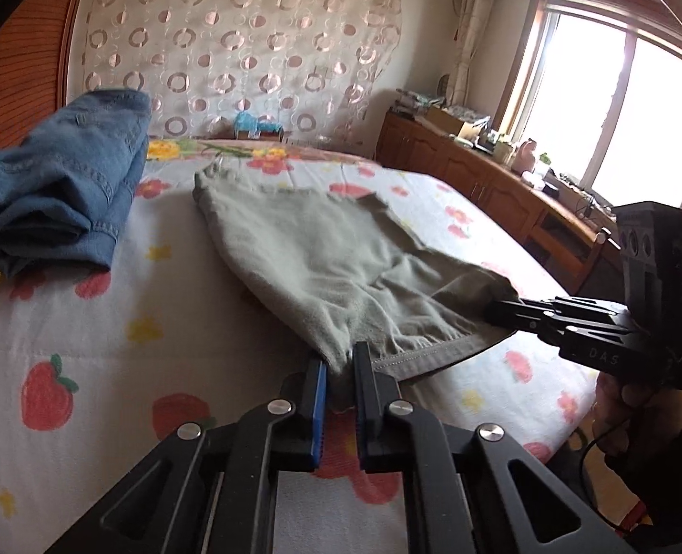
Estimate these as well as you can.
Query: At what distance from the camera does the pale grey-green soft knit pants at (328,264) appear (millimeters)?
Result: About 201 mm from the camera.
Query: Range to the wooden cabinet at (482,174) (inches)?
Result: 58.7 in or so.
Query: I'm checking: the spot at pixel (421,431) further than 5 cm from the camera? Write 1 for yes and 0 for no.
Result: 1
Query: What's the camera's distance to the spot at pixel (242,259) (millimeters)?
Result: 179 mm from the camera.
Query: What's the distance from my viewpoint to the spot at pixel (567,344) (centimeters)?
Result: Its depth is about 12.8 cm.
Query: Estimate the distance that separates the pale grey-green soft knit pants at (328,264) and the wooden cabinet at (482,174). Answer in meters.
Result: Approximately 1.632 m.
